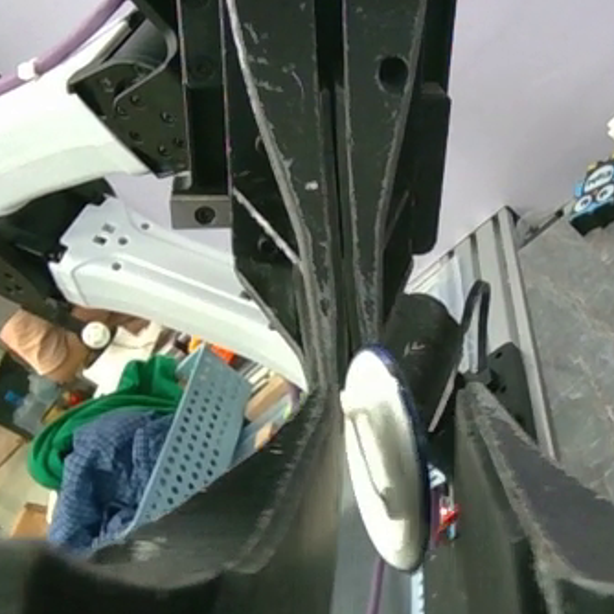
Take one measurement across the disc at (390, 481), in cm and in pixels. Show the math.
Physical size ~ 4.1 cm
Edge pixels: (368, 348), (405, 571)
Size in pixels = sqrt((405 - 368)**2 + (571 - 348)**2) = 226 px
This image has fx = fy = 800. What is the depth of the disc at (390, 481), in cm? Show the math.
Depth = focal length * physical size / size in pixels = 800 * 4.1 / 226 = 14.5 cm
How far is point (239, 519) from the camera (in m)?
0.083
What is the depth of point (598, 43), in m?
0.695
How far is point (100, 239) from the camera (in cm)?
50.2
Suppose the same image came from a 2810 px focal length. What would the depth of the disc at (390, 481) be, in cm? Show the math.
Depth = focal length * physical size / size in pixels = 2810 * 4.1 / 226 = 51.0 cm
